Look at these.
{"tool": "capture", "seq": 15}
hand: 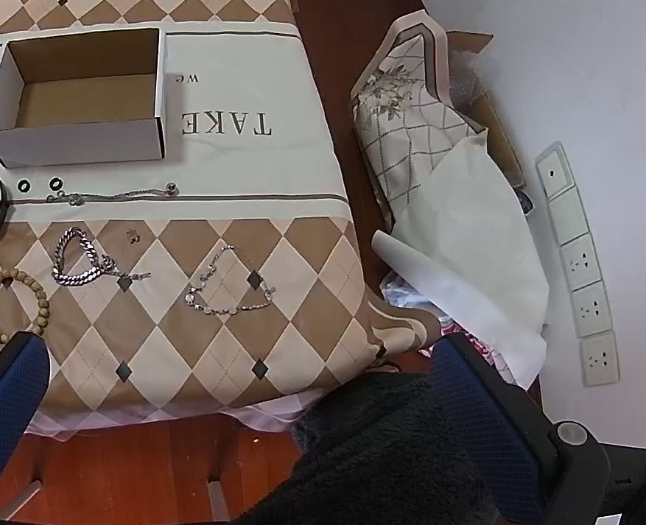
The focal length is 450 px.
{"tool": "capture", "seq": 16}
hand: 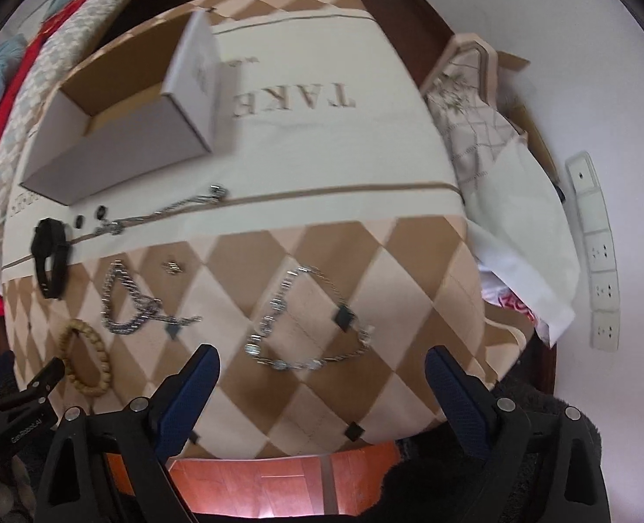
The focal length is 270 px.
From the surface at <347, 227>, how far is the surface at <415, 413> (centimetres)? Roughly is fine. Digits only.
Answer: 14
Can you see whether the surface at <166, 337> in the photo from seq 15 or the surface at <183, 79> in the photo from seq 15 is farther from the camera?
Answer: surface at <183, 79> in the photo from seq 15
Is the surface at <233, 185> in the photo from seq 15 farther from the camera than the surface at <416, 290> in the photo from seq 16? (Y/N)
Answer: Y
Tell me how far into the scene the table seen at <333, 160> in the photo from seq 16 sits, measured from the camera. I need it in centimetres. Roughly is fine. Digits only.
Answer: 18
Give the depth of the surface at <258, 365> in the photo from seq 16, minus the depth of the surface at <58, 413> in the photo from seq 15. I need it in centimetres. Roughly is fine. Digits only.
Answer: -18
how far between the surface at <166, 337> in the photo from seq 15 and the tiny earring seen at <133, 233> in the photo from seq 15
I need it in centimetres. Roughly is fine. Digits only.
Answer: 10
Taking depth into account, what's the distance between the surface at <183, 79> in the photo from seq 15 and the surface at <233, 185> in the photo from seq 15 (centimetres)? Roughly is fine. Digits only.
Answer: 14
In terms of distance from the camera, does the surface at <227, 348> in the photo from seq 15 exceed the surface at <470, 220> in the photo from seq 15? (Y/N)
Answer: N
